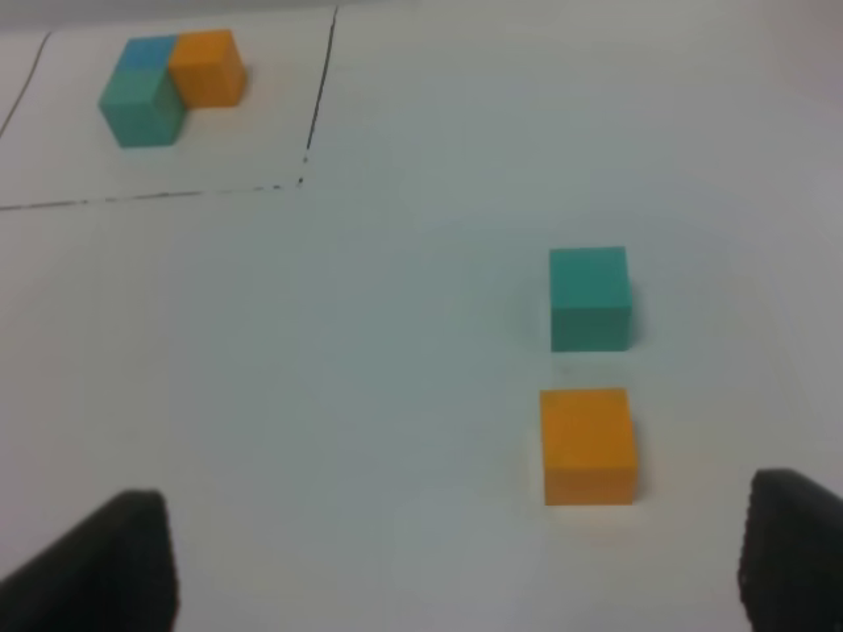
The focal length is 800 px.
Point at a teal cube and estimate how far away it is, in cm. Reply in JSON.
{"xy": [589, 277], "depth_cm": 40.1}
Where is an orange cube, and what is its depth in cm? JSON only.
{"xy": [586, 424], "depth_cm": 35.4}
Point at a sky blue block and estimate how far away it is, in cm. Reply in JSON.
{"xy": [145, 53], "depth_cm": 55.3}
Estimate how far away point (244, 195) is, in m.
0.519
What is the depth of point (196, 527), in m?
0.379
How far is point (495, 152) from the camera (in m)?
0.520
